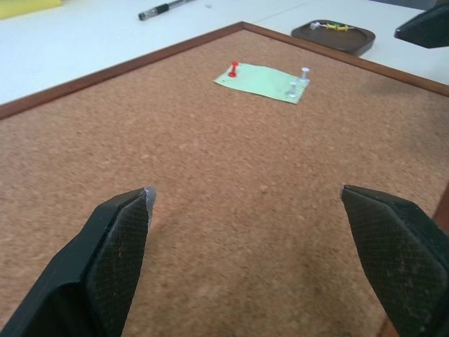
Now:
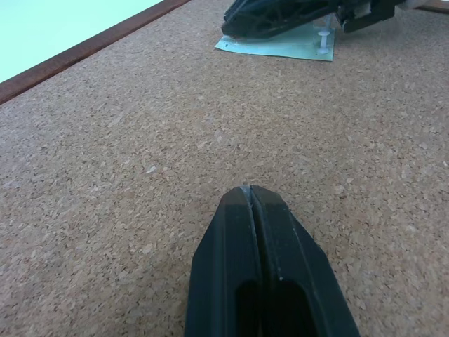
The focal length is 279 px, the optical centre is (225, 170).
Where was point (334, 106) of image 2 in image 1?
[284, 135]
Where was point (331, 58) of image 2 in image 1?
[296, 102]
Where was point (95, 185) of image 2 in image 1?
[106, 160]
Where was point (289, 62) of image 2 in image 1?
[264, 100]
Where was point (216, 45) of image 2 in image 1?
[215, 79]
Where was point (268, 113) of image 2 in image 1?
[235, 133]
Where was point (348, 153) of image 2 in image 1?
[280, 166]
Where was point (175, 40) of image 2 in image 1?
[186, 71]
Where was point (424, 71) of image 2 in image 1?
[361, 121]
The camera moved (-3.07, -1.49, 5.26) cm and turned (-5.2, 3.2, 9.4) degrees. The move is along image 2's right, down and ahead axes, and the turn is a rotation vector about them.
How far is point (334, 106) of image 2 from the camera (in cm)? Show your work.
Same point in image 1: (284, 135)
Lens distortion: small
Corrected for the turn = (284, 135) rotated by (5.2, -3.2, -9.4) degrees = (260, 101)
Disparity in x = 260 − 334 = -74 px
Pixels from centre = 260 − 225 = 35 px
Depth = (focal length × move right − pixels from centre × move ahead) / disparity = (279 × (-3.07) − 35 × 5.26) / (-74) = (-856.53 − 184.1) / (-74) = -1040.63 / (-74) = 14.1 cm
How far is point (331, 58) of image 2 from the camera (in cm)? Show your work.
Same point in image 1: (296, 102)
Lens distortion: small
Corrected for the turn = (296, 102) rotated by (5.2, -3.2, -9.4) degrees = (267, 66)
Disparity in x = 267 − 331 = -64 px
Pixels from centre = 267 − 225 = 42 px
Depth = (focal length × move right − pixels from centre × move ahead) / disparity = (279 × (-3.07) − 42 × 5.26) / (-64) = (-856.53 − 220.92) / (-64) = -1077.45 / (-64) = 16.8 cm
